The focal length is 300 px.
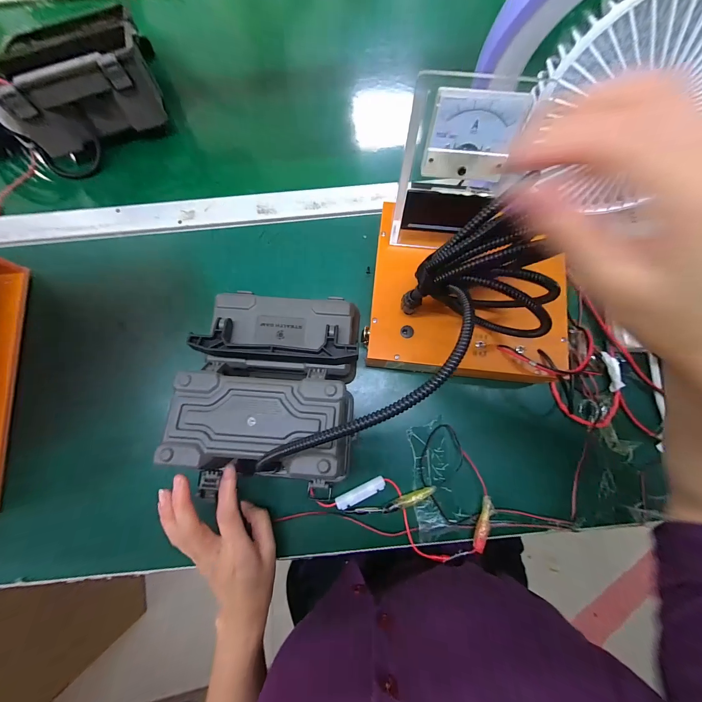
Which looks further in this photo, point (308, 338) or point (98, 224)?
point (98, 224)

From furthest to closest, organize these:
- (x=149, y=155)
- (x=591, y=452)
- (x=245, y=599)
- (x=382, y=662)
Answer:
1. (x=149, y=155)
2. (x=591, y=452)
3. (x=245, y=599)
4. (x=382, y=662)

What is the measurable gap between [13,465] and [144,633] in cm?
114.8

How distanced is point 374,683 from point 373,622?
0.05 m

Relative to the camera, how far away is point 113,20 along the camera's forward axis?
0.39 meters

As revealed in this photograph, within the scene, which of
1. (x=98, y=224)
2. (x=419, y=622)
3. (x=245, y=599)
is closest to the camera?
(x=419, y=622)

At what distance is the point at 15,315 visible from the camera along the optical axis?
0.36 metres

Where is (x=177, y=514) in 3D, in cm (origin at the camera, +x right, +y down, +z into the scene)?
(-14.4, 13.6, 25.0)

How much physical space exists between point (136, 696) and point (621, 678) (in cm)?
148.2

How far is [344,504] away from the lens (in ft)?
1.04

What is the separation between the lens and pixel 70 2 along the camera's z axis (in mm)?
477

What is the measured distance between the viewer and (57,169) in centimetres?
42.3

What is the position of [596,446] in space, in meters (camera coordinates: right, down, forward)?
(0.275, 0.107, 0.338)

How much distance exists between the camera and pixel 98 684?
0.95 metres

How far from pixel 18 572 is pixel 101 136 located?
0.53m

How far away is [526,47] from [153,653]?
5.622ft

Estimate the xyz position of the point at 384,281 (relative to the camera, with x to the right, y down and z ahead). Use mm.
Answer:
(35, -73, 320)

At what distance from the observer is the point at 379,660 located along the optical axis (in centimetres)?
21.2

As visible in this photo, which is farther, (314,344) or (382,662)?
(314,344)

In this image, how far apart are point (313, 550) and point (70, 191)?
63.5 cm

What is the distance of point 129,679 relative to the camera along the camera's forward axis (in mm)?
984

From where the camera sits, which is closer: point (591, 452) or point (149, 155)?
point (591, 452)

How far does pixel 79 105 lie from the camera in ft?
1.26
